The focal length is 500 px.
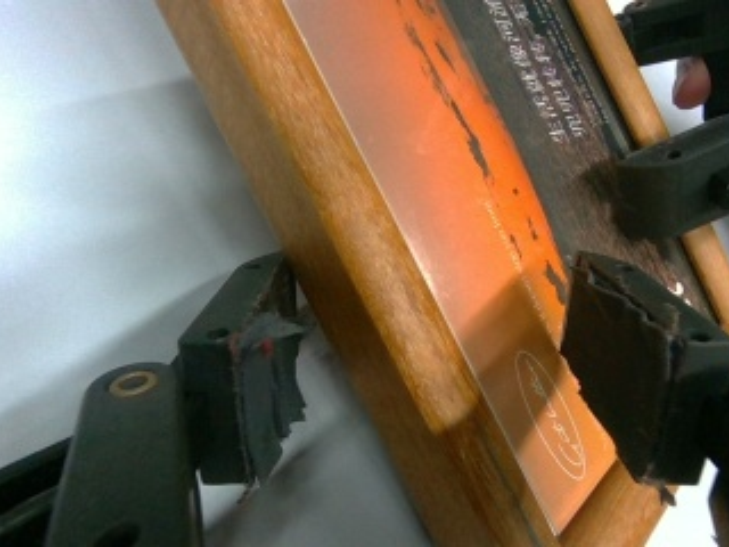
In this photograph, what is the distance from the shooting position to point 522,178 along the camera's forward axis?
11.2cm

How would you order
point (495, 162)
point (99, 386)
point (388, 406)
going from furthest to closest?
point (495, 162)
point (388, 406)
point (99, 386)

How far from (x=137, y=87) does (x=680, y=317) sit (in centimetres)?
13.1

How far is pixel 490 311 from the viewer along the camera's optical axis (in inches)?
3.85

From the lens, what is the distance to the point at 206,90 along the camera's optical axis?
0.309 ft

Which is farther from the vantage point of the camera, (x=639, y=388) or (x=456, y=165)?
(x=456, y=165)

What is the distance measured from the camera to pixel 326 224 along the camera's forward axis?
8.1 cm

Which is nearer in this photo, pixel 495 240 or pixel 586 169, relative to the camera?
pixel 495 240

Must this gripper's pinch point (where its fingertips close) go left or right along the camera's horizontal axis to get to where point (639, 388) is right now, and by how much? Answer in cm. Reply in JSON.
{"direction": "right", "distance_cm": 2.5}

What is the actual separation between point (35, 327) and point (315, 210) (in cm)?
6.0

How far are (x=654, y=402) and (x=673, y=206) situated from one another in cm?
6.8

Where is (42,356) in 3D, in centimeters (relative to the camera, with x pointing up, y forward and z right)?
(-1.6, 9.4, -6.0)

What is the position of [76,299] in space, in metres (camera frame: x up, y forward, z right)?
(-0.005, 0.101, -0.057)

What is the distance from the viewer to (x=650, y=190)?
0.374 feet

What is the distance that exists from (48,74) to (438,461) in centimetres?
12.5

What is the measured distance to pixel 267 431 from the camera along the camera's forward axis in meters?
0.074

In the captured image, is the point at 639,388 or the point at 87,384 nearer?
the point at 639,388

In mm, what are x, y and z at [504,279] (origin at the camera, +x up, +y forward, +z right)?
(-1, 102, 29)

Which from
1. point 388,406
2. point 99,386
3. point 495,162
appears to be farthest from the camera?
point 495,162

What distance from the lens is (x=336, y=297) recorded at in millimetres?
87

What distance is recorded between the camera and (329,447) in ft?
0.345

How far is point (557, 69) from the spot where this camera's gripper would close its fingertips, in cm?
7.3

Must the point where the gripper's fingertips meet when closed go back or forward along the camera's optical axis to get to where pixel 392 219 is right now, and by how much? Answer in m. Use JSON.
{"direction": "back", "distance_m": 0.028}

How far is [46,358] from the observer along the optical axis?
0.094 meters

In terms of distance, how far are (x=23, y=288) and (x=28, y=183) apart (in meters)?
0.025

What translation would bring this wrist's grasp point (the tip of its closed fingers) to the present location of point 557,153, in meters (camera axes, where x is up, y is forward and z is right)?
(0.037, 0.007, 0.033)

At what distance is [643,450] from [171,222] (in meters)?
0.103
